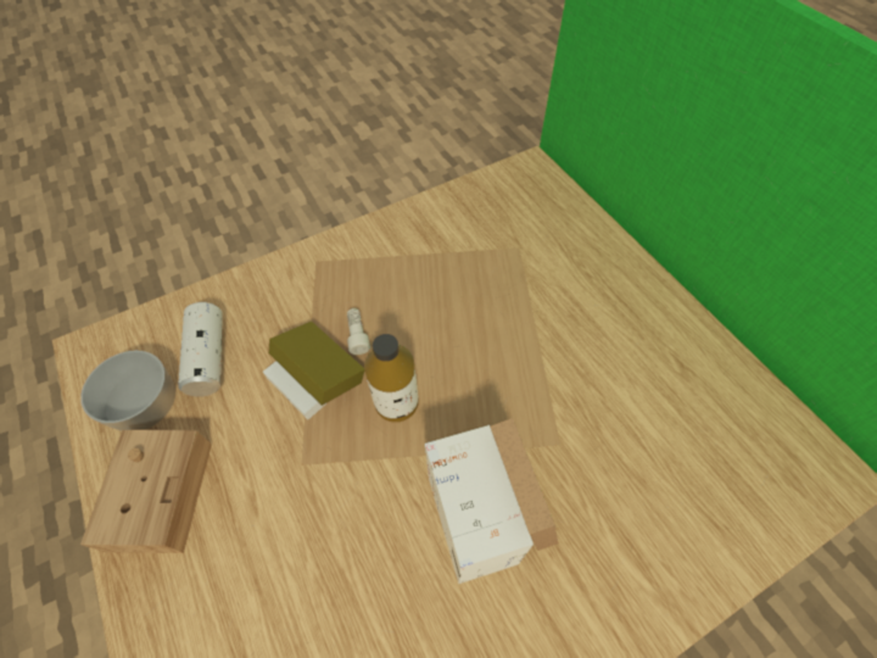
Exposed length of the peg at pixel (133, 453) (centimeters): 1.2 centimeters
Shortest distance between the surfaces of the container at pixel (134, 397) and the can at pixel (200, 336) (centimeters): 1.3 centimeters
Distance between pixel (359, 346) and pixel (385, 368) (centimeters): 15.3 centimeters
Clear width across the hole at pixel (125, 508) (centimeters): 1.2 centimeters
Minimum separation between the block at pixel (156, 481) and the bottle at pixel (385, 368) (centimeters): 22.4 centimeters
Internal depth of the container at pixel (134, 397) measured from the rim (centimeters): 4.3 centimeters
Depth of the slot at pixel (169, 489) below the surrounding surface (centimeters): 0.9 centimeters
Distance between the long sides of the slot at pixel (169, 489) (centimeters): 1.4 centimeters
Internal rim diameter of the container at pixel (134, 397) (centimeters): 10.3 centimeters
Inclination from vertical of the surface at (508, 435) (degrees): 78 deg
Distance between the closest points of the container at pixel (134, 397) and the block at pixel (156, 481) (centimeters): 1.3 centimeters
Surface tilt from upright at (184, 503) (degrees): 0 deg
